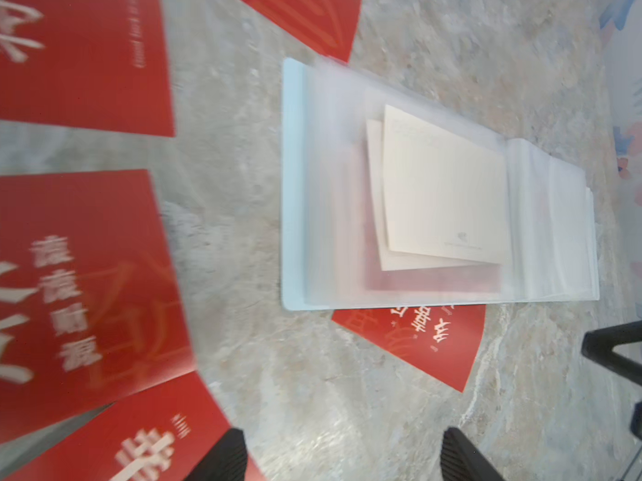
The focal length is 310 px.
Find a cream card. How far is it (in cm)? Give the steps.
Pixel: (446, 203)
Opposite edges: (444, 256), (449, 132)
Span in the image = sqrt((449 - 444)**2 + (256 - 132)**2) = 124 px
Actual span ~ 9.3 cm
Depth = focal length * actual span / span in the image = 310 * 9.3 / 124 = 23.2 cm
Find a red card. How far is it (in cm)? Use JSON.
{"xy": [33, 55], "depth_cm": 12.2}
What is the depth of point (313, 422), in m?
0.182
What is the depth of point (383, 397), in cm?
21.2
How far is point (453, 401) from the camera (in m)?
0.251
